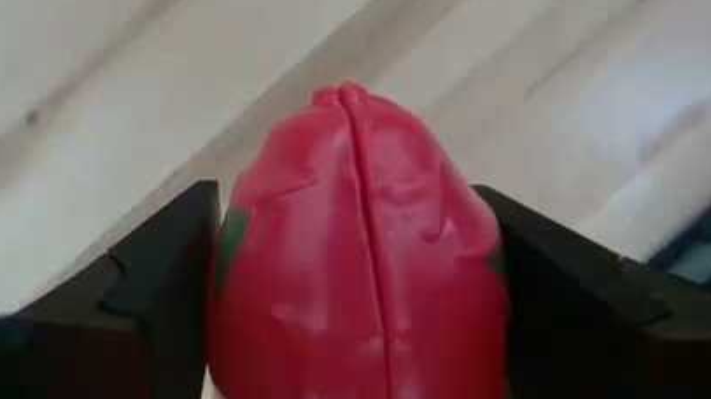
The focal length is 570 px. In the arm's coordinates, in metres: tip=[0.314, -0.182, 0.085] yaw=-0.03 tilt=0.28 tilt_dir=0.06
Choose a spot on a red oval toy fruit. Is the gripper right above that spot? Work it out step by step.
Red oval toy fruit: at (359, 303)
Going straight down, the gripper lands at: (356, 216)
Offset right in the picture ≈ -0.012 m
Offset up in the picture ≈ 0.006 m (measured in the arm's xy plane; from this camera angle, the point appears below the landing spot)
Picture right, in the arm's axes = (cos(yaw), sin(yaw)) = (cos(-0.03), sin(-0.03)) = (1.000, -0.030)
Picture up, in the arm's axes = (-sin(yaw), cos(yaw)) = (0.030, 1.000)
Move = offset right × picture right + offset up × picture up = -0.012 × (1.000, -0.030) + 0.006 × (0.030, 1.000) = (-0.012, 0.006) m
New position = tip + move = (0.314, -0.182) + (-0.012, 0.006) = (0.302, -0.176) m
Length of the move = √((-0.012)² + 0.006²) = 0.013 m
Lined up (within 0.02 m)? 0.013 < 0.02, so yes
